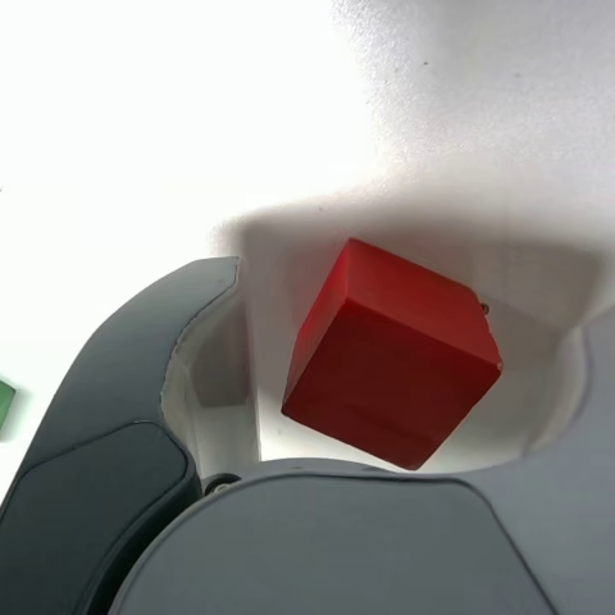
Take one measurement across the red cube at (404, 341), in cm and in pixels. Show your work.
Actual span: about 5.3 cm
Opposite edges: (358, 447), (434, 273)
Span in the image = sqrt((434 - 358)^2 + (447 - 273)^2) = 190 px
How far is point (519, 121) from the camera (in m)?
0.121
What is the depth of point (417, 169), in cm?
13.2
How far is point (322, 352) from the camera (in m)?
0.118
